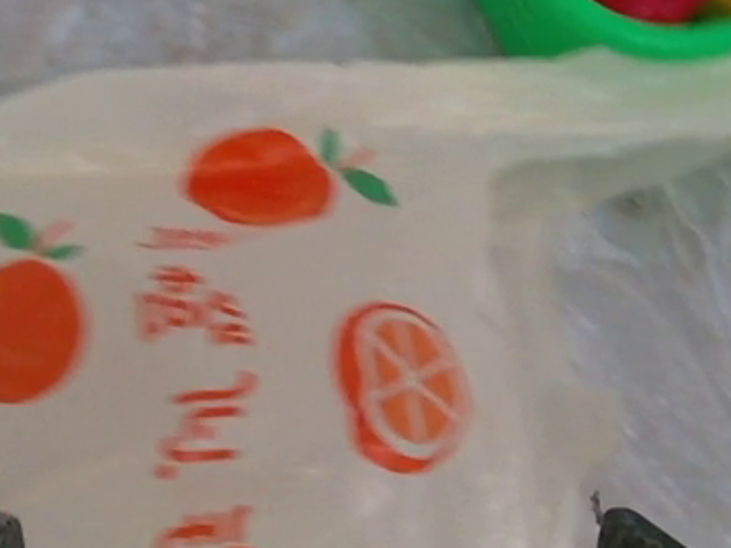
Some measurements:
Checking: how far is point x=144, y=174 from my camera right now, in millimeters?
about 295 mm
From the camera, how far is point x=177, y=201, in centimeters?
about 29.2 cm
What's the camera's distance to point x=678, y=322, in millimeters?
about 395 mm
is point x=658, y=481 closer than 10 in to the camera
nope
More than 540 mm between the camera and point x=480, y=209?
nope
